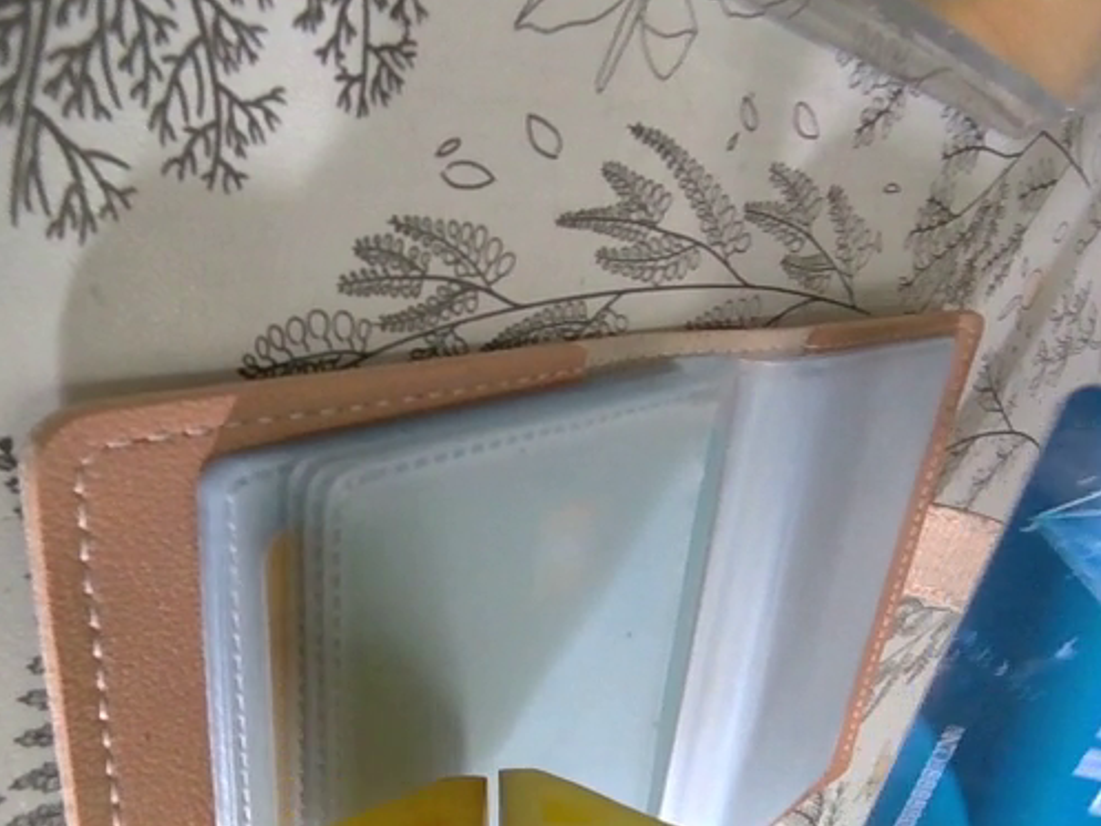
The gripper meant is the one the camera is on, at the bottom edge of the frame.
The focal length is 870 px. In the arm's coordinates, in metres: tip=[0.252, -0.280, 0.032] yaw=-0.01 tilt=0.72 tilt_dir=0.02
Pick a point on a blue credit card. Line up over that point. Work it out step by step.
Blue credit card: at (1060, 678)
Going straight down, the gripper lands at: (402, 738)
Offset right in the image: about 0.079 m
Offset up in the image: about -0.004 m
Image right, in the arm's axes = (cos(yaw), sin(yaw)) = (cos(-0.01), sin(-0.01)) = (1.000, -0.010)
Image up, in the arm's axes = (-sin(yaw), cos(yaw)) = (0.010, 1.000)
Move = offset right * image right + offset up * image up = 0.079 * (1.000, -0.010) + (-0.004) * (0.010, 1.000) = (0.079, -0.005) m
Goal = tip + move = (0.252, -0.280) + (0.079, -0.005) = (0.331, -0.285) m
Distance to move = sqrt(0.079^2 + (-0.005)^2) = 0.079 m
Already lined up (within 0.02 m)? 0.079 >= 0.02, so no
